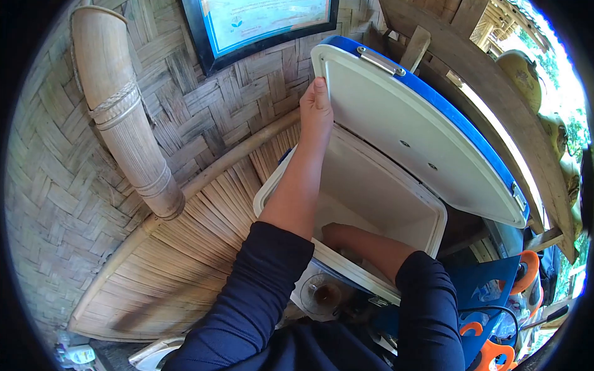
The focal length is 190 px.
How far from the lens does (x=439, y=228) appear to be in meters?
0.330

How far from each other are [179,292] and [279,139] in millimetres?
706

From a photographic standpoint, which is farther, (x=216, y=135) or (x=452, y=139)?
(x=216, y=135)

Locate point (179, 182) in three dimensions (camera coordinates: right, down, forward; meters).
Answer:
(-0.270, -0.009, 0.384)

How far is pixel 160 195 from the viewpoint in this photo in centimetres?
27.5

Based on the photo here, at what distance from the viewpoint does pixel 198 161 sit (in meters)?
0.395

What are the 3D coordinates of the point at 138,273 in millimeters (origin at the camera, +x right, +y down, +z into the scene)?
(-506, 274, 407)

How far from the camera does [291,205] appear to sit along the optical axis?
25.8 cm

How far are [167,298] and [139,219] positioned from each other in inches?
18.26

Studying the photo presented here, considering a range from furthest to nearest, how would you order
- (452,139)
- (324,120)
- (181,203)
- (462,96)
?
(462,96) > (181,203) > (324,120) > (452,139)

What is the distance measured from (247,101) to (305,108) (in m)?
0.172

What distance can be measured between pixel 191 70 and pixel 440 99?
1.151ft

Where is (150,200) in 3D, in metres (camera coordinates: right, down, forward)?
(-0.262, 0.024, 0.271)

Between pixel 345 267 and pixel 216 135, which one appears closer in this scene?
pixel 345 267

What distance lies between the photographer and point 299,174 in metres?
0.264

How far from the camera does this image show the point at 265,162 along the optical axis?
1.739 ft

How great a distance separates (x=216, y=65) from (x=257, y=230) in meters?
0.281

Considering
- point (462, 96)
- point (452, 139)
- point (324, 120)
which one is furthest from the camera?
point (462, 96)

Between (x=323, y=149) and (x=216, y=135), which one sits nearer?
(x=323, y=149)

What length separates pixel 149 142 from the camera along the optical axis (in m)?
0.217

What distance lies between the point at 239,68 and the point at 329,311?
2.271ft

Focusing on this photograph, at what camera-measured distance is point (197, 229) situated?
489 mm

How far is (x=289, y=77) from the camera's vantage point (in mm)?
414
